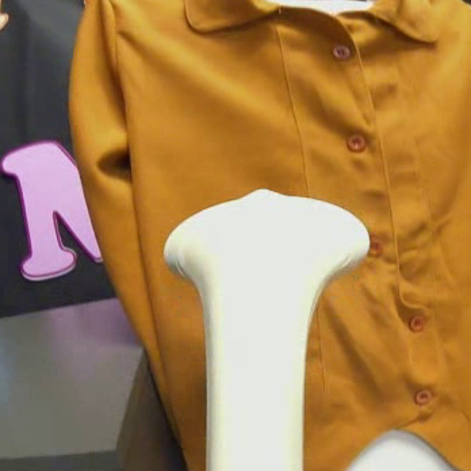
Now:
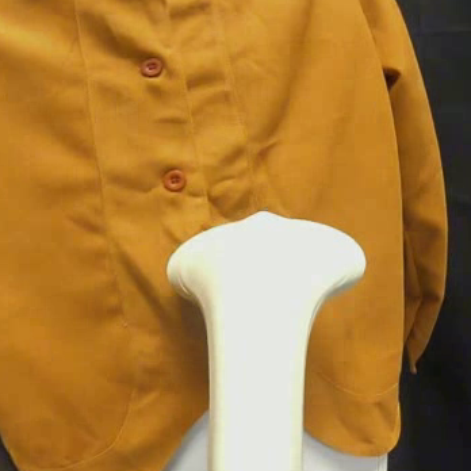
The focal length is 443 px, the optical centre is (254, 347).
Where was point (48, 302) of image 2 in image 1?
hidden
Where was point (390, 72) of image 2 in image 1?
out of view
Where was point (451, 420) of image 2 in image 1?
out of view
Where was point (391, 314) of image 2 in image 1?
out of view
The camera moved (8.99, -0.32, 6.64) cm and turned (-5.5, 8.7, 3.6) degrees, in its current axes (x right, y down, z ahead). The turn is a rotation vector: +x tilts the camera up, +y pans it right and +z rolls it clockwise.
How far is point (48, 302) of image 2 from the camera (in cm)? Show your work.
Match in image 1: hidden, so can't triangulate
Depth ~ 27.9 cm
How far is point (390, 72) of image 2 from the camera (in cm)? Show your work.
Match in image 1: out of view, so can't triangulate
Depth ~ 27.7 cm
